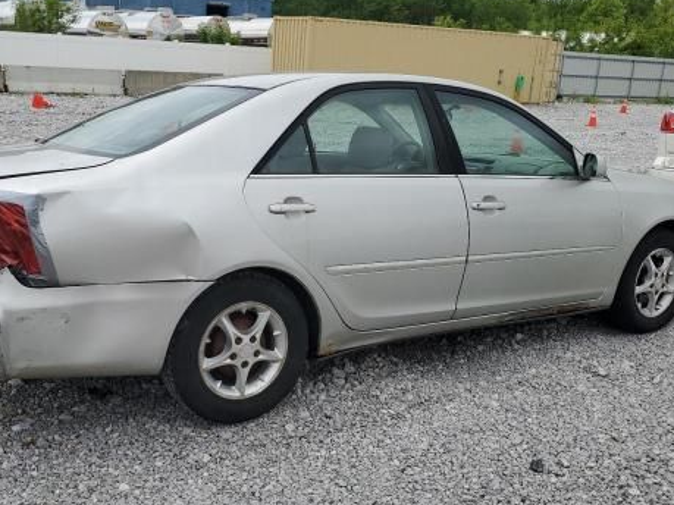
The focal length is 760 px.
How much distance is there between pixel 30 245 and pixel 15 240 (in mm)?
68

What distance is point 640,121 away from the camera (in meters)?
24.8

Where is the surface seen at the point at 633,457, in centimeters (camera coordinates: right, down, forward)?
(129, 89, 340)

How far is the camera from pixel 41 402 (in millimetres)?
3488

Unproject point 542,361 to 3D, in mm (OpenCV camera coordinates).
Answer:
(1171, 626, 4433)

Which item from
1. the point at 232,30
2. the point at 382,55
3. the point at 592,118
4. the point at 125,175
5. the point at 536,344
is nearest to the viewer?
the point at 125,175

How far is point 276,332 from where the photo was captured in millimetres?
3407

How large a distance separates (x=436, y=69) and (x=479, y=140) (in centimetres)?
2339

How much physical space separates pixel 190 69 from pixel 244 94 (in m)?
20.4

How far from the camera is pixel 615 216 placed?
15.2ft

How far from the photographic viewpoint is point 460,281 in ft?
13.0

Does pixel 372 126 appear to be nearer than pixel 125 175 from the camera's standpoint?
No

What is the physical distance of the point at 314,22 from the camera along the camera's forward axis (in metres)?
23.4

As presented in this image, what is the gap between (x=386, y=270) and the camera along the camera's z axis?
12.0ft

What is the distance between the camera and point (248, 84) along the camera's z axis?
3784mm

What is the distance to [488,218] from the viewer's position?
13.2ft

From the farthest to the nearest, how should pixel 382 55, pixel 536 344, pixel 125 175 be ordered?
1. pixel 382 55
2. pixel 536 344
3. pixel 125 175

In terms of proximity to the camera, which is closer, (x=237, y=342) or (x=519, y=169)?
(x=237, y=342)

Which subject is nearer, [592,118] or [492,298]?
[492,298]

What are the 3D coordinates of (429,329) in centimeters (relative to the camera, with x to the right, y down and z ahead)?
(48, 40, 399)

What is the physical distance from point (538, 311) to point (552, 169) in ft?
2.67

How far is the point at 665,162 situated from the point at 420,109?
4715 millimetres

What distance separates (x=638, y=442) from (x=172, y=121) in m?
2.59
